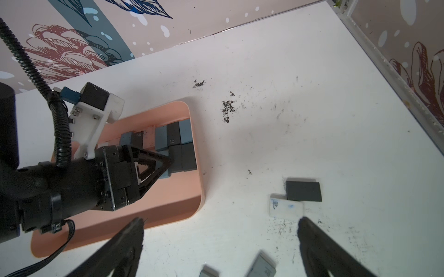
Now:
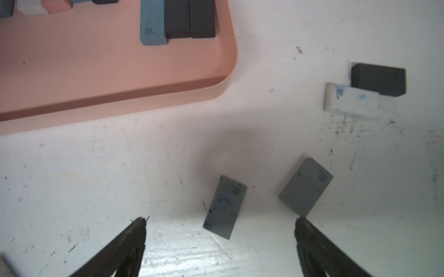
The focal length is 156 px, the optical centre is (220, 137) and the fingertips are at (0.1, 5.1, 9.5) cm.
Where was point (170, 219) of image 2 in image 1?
out of view
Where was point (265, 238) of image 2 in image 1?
out of view
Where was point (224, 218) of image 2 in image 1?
out of view
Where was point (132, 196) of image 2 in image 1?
out of view
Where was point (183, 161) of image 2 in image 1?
[178, 259]
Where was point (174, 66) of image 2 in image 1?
[173, 191]
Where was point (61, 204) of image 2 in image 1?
out of view
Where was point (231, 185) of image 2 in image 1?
out of view
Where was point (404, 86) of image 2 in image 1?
[320, 196]
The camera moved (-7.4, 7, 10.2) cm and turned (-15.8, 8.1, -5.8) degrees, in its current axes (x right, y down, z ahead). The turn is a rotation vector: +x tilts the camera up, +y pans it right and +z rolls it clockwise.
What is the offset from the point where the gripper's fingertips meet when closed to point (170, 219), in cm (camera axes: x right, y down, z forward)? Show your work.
Match in image 1: out of view, so can't triangulate
Depth ≈ 14.2 cm
Right of the camera ≈ -4.6 cm
Down from the camera ≈ 7.0 cm
From the fingertips = (right, down, depth) - fingertips = (-4.6, 7.0, 14.2) - (0.1, 5.1, 9.5) = (-4.7, 1.9, 4.7) cm
If I closed now, would that point be between the fingertips? no
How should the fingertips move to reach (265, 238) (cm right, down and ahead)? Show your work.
Match in image 1: out of view, so can't triangulate
Depth ≈ 14.0 cm
Right of the camera ≈ 4.1 cm
Down from the camera ≈ 8.5 cm
From the fingertips = (right, down, depth) - fingertips = (4.1, 8.5, 14.0) - (0.1, 5.1, 9.5) = (4.0, 3.4, 4.5) cm
If I closed now, would that point be between the fingertips? no
